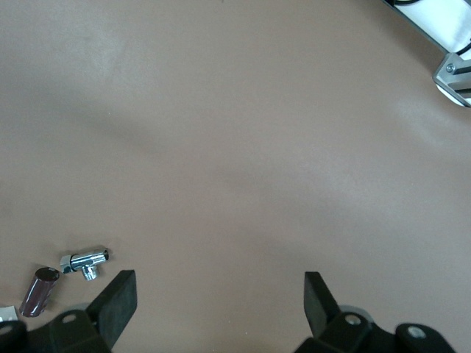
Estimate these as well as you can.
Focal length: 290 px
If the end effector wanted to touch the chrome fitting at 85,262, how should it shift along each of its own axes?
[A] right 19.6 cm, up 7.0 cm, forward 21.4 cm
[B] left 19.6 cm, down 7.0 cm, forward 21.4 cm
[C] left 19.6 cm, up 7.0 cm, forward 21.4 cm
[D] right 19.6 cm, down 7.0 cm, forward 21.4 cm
[B]

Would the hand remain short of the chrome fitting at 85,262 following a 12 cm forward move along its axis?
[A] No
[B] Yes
[B]

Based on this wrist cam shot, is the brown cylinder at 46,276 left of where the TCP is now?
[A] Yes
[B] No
[A]

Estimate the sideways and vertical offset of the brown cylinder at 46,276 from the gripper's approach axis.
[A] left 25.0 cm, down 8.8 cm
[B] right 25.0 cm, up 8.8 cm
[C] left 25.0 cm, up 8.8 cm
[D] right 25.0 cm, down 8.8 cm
[A]

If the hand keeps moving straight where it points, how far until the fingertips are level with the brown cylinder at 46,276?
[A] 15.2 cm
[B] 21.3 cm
[B]

